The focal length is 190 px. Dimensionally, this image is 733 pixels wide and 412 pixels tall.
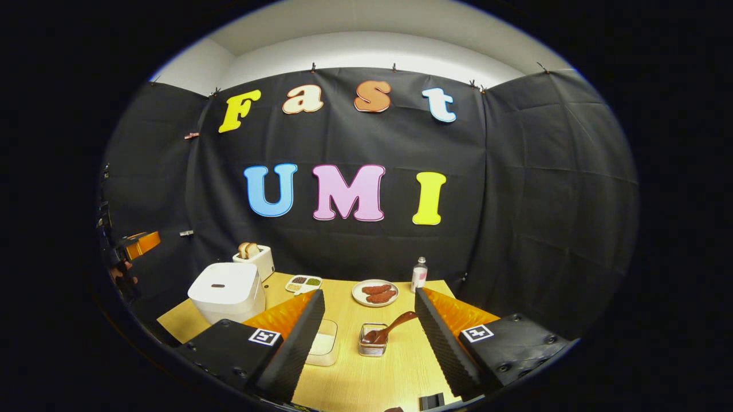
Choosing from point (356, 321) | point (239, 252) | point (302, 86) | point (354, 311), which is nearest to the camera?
point (356, 321)

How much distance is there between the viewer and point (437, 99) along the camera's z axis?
87.4 centimetres

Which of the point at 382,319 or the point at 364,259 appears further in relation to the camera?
the point at 364,259

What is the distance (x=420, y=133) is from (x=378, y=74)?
1.787 ft

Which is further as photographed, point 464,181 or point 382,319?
point 464,181

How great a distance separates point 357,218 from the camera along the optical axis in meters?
0.931

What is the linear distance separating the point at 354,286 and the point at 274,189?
0.703m

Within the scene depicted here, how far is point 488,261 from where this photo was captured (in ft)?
2.674

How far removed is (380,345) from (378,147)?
937 mm

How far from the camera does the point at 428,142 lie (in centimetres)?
89.1

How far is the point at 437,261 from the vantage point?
0.946 m

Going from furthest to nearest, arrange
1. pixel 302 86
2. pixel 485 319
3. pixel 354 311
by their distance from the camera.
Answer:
pixel 302 86
pixel 354 311
pixel 485 319

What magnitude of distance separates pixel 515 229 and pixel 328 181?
98.9 cm

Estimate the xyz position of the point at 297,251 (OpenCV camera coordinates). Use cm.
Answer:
(-39.2, 26.6, 95.5)

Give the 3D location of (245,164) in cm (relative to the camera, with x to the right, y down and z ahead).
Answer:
(-70.2, -29.5, 85.7)

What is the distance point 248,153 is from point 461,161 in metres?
1.208

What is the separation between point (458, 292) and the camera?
968 millimetres

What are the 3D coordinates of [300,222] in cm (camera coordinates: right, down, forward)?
(-35.8, 7.6, 93.6)

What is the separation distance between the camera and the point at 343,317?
0.563 m

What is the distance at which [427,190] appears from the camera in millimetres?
912

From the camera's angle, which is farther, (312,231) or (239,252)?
(312,231)

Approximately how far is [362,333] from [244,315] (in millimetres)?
358

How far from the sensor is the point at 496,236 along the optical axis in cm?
79.8
